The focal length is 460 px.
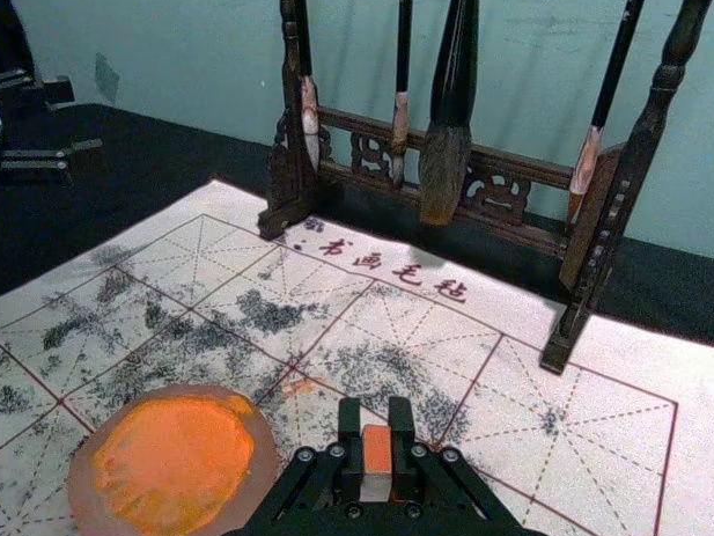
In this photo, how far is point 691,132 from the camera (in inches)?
12.69

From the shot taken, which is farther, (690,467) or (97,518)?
(690,467)

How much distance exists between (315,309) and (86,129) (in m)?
0.526

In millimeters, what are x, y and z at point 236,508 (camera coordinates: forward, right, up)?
(203, -54, -108)

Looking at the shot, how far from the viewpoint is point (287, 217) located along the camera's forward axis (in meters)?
0.404

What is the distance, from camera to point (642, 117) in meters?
0.223

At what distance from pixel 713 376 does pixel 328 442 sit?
0.226 meters

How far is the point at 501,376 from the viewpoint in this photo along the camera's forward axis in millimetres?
273

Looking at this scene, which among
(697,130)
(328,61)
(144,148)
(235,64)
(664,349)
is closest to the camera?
(664,349)

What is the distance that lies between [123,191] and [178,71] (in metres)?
0.208

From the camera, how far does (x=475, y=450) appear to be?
236 mm

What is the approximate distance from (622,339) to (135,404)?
29.7cm

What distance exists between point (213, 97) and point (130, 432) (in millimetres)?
465

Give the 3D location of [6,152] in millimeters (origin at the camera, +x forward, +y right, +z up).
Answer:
(279, -218, 72)

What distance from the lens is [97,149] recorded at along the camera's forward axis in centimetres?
30.2

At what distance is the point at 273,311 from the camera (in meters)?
0.327

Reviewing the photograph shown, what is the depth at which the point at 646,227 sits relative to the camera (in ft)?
1.208

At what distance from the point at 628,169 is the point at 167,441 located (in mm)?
274

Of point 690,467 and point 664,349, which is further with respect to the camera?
point 664,349

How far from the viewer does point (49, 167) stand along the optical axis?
280 millimetres

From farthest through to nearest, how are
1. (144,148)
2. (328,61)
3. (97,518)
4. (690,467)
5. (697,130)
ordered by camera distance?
(144,148)
(328,61)
(697,130)
(690,467)
(97,518)

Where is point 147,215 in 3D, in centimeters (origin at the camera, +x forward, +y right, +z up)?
(44.1, -20.5, 5.1)

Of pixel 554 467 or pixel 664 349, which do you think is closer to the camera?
pixel 554 467
